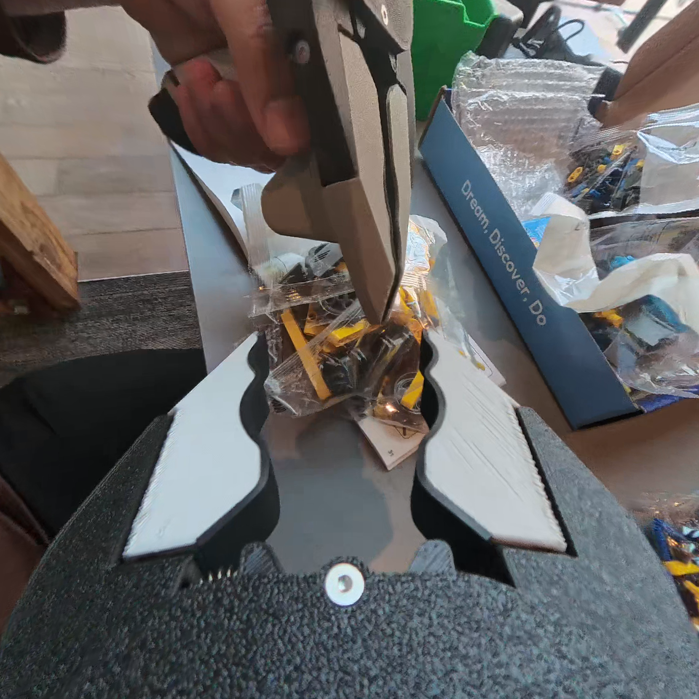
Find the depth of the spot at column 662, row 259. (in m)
0.163 m
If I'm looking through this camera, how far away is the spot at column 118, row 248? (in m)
1.018 m
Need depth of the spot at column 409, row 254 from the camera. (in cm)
23.9 cm
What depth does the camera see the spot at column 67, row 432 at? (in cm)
27.9 cm
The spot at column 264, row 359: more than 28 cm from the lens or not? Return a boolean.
False
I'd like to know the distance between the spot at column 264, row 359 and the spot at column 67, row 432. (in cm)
26.6 cm
